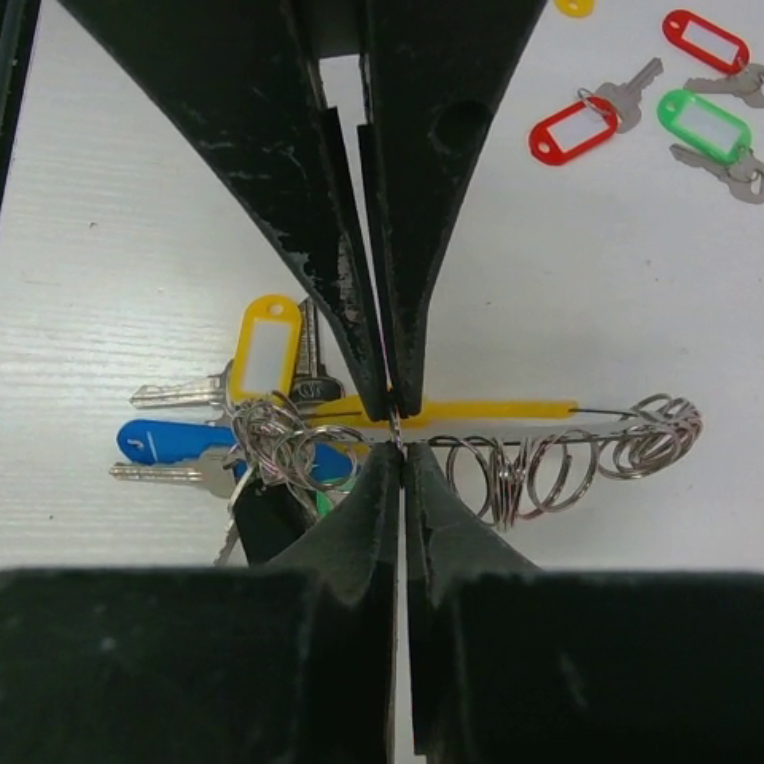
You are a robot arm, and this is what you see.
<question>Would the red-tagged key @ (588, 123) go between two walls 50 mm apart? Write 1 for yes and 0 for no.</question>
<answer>1</answer>
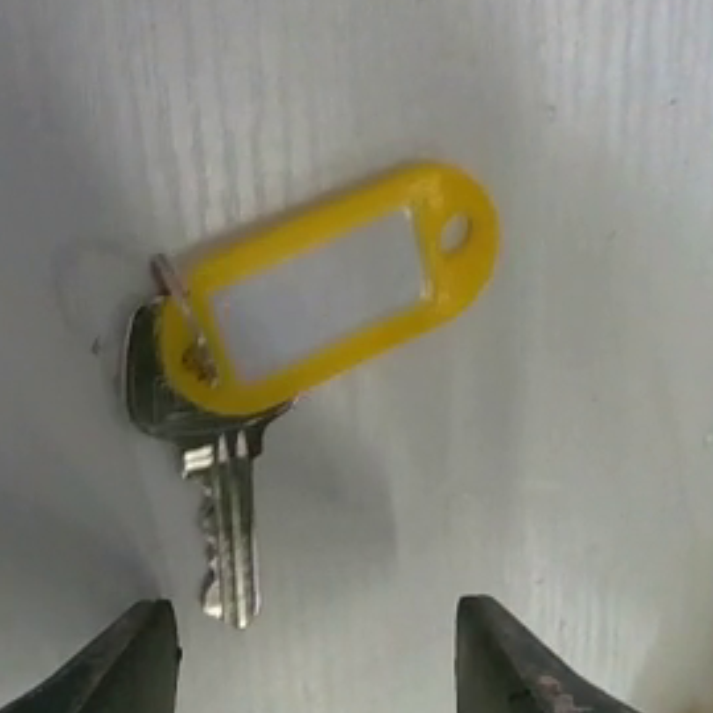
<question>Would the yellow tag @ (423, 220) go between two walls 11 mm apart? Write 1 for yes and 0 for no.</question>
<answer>0</answer>
